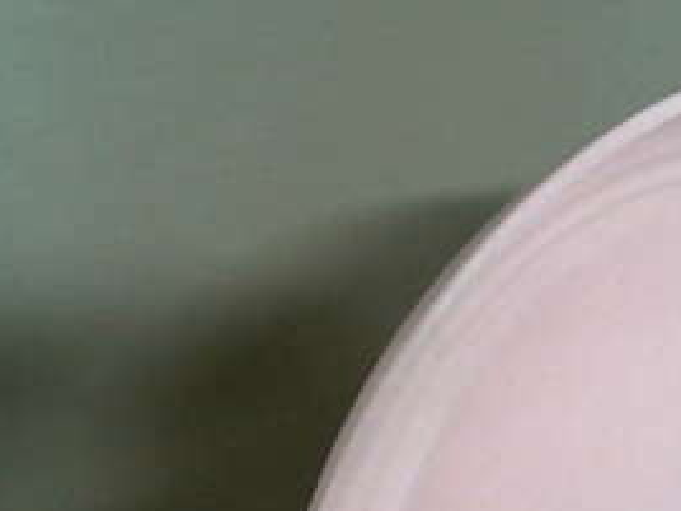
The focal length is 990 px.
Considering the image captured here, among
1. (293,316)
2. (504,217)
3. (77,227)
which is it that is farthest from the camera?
(293,316)

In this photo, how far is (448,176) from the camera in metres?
0.265

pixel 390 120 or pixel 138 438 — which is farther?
pixel 390 120

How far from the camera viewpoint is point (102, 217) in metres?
0.230

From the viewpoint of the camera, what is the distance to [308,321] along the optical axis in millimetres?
250

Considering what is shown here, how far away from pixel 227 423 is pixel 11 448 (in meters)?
0.051

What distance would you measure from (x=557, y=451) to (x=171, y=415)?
0.336 ft

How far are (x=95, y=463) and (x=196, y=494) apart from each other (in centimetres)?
2.6

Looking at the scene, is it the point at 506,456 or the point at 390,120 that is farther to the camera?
the point at 390,120

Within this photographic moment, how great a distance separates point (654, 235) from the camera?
0.181 metres

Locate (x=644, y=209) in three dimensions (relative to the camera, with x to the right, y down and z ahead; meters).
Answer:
(0.056, -0.008, 0.181)

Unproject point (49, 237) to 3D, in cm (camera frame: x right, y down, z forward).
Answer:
(-6.6, -0.4, 22.5)

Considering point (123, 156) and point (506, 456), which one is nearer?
point (506, 456)

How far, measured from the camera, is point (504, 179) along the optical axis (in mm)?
271

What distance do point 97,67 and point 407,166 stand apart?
0.082 metres

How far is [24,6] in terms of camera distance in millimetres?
222

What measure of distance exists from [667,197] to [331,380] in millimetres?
104

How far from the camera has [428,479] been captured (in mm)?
163

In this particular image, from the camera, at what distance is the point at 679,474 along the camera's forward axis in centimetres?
18.2

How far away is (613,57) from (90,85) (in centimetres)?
14.7

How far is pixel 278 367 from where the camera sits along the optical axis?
0.813ft

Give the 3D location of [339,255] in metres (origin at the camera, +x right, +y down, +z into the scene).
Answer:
(0.000, 0.000, 0.253)

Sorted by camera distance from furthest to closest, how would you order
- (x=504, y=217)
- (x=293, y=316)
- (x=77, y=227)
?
(x=293, y=316)
(x=77, y=227)
(x=504, y=217)
